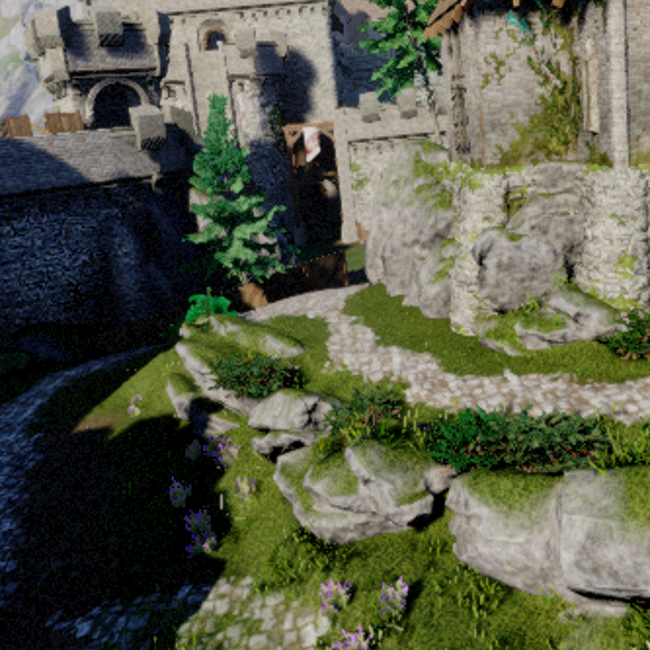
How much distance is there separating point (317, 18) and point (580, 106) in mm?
38372

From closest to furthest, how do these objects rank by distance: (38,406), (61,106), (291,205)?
1. (38,406)
2. (61,106)
3. (291,205)

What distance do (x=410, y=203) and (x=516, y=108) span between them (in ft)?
22.3

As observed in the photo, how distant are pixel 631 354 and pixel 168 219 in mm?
25287

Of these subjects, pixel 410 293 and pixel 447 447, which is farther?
pixel 410 293

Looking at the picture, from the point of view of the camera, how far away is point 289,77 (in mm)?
52114

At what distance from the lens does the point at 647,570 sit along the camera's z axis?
9.72 meters

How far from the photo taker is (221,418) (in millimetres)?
20466

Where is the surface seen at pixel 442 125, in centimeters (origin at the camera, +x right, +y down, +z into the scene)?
(935, -1592, 4728)

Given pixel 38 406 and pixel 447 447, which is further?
pixel 38 406

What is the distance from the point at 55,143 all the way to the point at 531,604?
28.4 metres

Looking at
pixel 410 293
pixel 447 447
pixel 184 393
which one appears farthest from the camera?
pixel 410 293

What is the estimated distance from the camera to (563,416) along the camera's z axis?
13588 millimetres

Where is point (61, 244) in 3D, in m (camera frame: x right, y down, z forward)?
(-13.10, -4.24, 32.19)

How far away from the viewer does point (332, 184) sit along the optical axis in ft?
181

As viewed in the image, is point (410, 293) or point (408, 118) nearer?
point (410, 293)

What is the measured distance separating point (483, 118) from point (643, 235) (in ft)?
21.0

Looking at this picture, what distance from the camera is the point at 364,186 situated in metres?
49.4

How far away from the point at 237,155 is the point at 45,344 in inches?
506

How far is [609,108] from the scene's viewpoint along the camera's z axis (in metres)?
16.7

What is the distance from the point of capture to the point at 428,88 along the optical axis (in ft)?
95.9

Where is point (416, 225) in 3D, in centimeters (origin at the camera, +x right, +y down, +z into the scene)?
(377, -413, 2493)

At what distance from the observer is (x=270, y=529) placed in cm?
1587
